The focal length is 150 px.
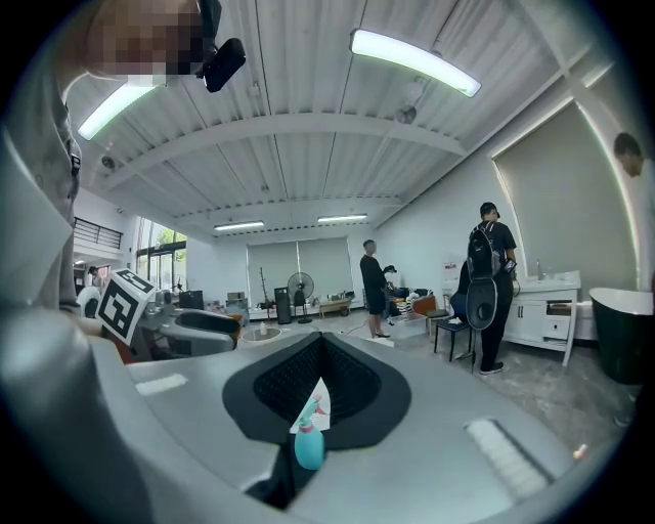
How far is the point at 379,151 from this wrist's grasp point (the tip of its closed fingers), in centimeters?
244.5

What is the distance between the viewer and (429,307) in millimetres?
2721

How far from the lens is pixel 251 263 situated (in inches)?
183.67

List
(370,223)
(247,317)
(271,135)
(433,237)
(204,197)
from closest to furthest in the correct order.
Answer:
(271,135) < (204,197) < (433,237) < (247,317) < (370,223)

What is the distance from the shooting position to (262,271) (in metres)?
4.670

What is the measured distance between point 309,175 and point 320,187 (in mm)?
441

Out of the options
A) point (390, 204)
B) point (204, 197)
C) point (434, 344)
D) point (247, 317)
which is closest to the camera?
point (434, 344)

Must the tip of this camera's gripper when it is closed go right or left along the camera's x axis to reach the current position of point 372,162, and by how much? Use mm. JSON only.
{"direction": "right", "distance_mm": 707}

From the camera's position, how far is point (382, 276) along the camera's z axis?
2.412m

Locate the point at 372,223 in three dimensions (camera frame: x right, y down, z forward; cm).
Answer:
(158.1, -121.3, 509.7)

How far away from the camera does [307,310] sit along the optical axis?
4592 mm

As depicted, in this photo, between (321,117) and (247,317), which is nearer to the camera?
(321,117)

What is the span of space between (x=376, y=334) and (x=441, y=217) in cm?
239.6

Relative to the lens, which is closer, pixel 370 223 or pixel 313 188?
pixel 313 188

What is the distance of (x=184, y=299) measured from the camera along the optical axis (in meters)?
3.405

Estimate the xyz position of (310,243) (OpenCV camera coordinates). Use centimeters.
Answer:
(-48.0, -50.9, 486.6)

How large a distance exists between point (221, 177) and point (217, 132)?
97.4 cm

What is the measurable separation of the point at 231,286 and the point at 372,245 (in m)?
4.346

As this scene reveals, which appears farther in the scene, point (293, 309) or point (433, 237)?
point (293, 309)

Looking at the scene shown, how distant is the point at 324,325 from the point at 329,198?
2946mm

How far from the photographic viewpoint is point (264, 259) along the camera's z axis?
15.485 feet

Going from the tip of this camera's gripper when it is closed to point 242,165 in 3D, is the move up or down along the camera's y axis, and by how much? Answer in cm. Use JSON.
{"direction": "up", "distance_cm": 135.7}

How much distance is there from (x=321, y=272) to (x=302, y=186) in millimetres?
2801

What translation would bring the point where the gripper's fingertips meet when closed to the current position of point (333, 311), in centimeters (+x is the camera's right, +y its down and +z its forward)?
(23.1, 154.3, 444.2)

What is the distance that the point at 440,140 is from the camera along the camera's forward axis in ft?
4.706

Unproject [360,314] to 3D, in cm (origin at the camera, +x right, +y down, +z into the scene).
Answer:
(97.9, 155.8, 413.4)

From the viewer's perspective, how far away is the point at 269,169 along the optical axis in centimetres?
201.6
